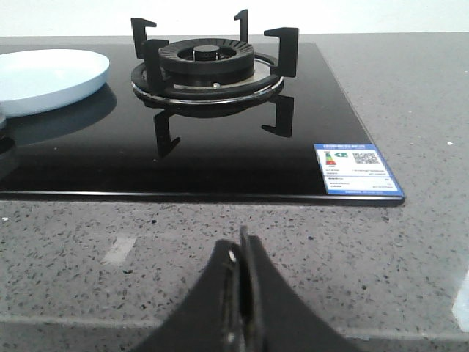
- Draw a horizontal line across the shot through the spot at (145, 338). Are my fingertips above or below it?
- The fingertips appear above the spot at (145, 338) in the shot.
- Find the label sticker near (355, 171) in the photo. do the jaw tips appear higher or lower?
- In the photo, the jaw tips appear lower than the label sticker near (355, 171).
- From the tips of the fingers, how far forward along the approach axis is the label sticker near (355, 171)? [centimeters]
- Estimated 13.4 cm.
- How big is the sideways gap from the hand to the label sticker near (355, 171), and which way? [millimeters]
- My estimate is 81 mm right.
